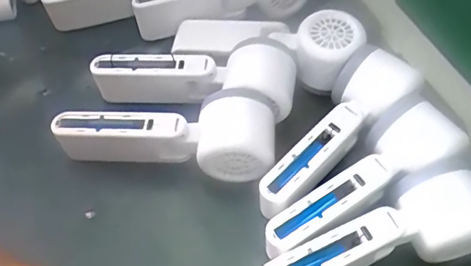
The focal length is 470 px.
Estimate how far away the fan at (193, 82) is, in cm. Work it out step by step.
Edge pixels: (90, 62), (294, 86)
True size ≈ 17.2 cm
Size in pixels = sqrt((294 - 90)^2 + (86 - 62)^2) = 205 px
Depth = focal length * true size / size in pixels = 470 * 17.2 / 205 = 39.4 cm
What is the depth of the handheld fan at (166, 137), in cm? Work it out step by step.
Edge pixels: (51, 132), (275, 132)
True size ≈ 17.3 cm
Size in pixels = 275 - 51 = 224 px
Depth = focal length * true size / size in pixels = 470 * 17.3 / 224 = 36.3 cm
